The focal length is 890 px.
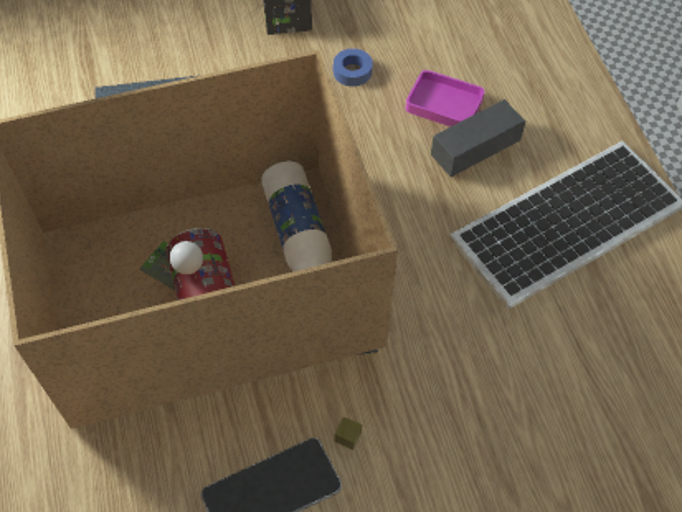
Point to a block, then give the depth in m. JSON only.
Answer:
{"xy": [478, 137], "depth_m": 1.249}

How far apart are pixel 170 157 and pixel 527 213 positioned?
0.480m

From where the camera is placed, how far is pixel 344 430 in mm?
1032

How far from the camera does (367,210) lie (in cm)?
101.0

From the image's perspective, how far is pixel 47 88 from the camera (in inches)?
53.28

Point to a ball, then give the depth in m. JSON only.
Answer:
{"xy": [185, 258], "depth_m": 1.054}

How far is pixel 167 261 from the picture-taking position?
3.871ft

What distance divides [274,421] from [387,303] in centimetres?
20.2

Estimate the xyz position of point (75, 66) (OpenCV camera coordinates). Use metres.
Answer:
(-0.409, -0.289, 1.378)

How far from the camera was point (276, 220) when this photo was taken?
1.168 metres

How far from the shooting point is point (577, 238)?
1191mm

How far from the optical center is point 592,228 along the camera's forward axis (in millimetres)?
1200

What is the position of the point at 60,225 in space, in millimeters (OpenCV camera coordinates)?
(-381, -41, 1203)

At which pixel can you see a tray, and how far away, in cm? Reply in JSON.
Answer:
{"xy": [443, 98], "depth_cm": 134.2}

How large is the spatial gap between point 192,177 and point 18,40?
43.4cm

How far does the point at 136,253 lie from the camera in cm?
118.8
